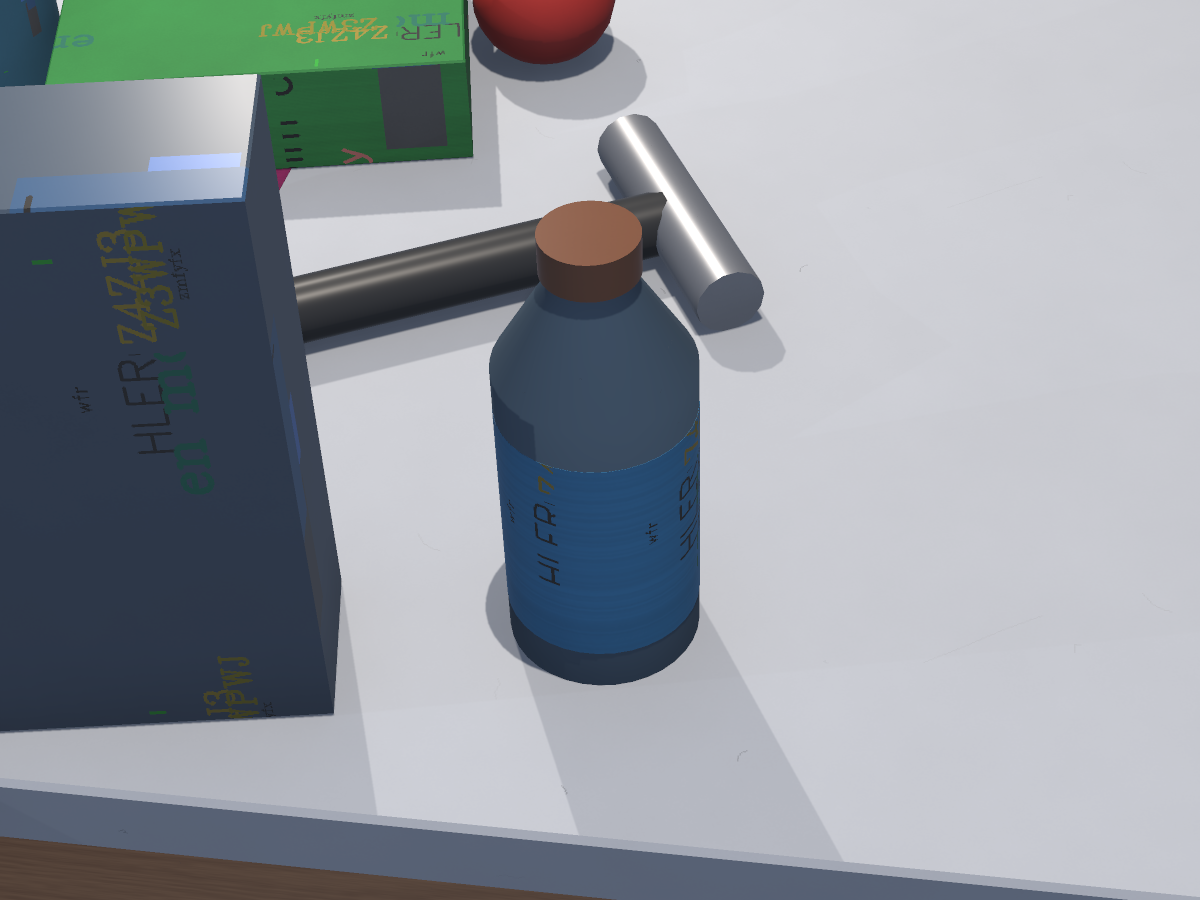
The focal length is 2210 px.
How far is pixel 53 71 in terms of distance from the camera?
2.900 ft

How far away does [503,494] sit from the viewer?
0.67 metres

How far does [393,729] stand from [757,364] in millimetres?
210

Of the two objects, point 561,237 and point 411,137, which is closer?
point 561,237

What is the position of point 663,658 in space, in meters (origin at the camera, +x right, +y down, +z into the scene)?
(0.020, 0.066, 0.701)

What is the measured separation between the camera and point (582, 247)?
612 millimetres

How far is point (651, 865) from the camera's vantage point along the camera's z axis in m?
0.66

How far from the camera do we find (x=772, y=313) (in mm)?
833

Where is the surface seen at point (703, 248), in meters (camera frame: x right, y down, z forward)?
(0.039, -0.075, 0.821)

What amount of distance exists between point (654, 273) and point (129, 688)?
0.912 ft

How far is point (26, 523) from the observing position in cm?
63.2

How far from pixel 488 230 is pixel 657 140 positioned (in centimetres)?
8.4

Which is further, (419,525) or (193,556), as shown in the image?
(419,525)

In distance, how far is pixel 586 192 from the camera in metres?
0.89

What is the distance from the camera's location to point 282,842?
2.226ft

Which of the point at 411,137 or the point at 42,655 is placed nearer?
the point at 42,655

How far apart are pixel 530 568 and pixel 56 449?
149 millimetres
